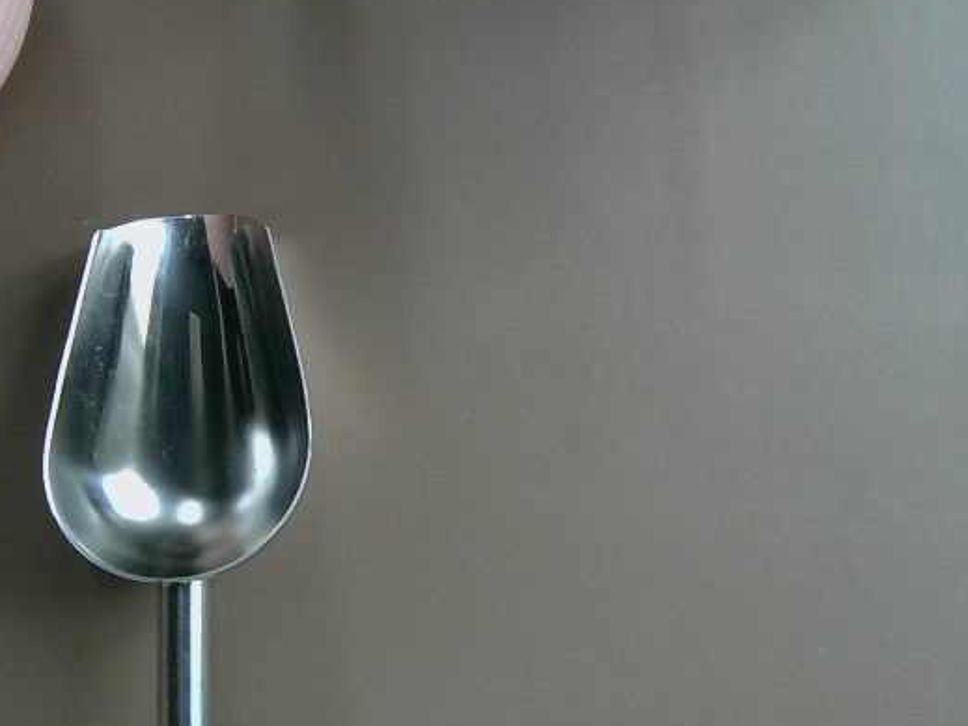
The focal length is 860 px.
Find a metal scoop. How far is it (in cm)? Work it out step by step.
Location: (179, 402)
Edge pixels: (45, 492), (281, 526)
Apparent span = √((281 - 45)² + (526 - 492)²) = 238 px
Real span ≈ 8.6 cm
Depth = focal length × real span / apparent span = 860 × 8.6 / 238 = 31.1 cm
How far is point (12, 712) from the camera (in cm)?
34.7
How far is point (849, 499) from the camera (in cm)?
35.6
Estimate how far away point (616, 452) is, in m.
0.356
